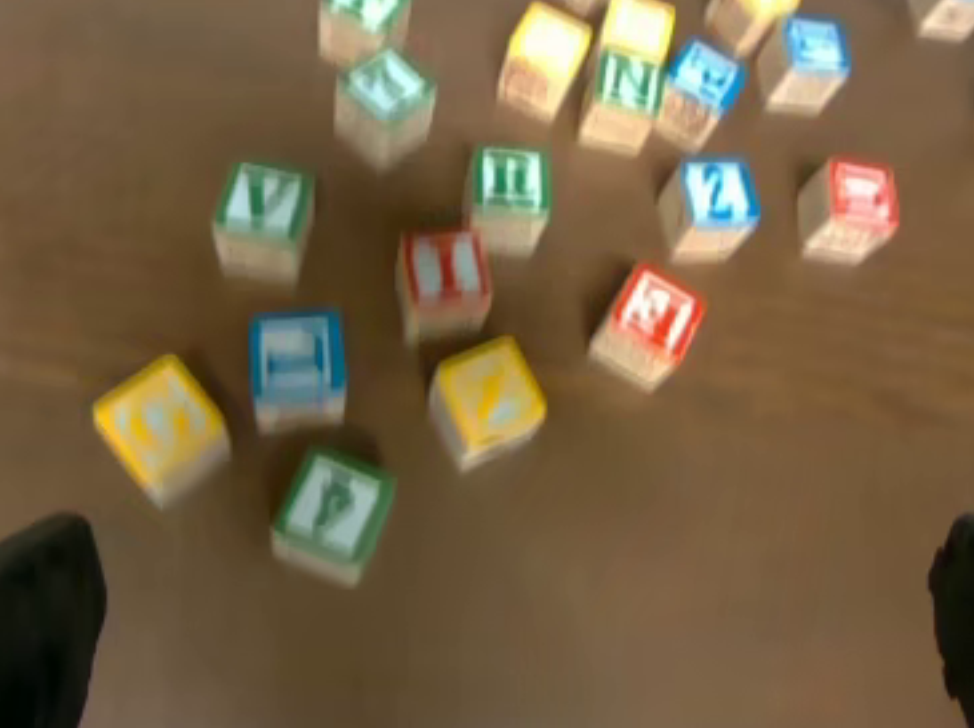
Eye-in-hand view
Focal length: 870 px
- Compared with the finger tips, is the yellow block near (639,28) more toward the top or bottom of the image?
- top
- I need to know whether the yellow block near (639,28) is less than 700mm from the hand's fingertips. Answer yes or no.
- yes
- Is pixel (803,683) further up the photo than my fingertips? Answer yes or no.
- no
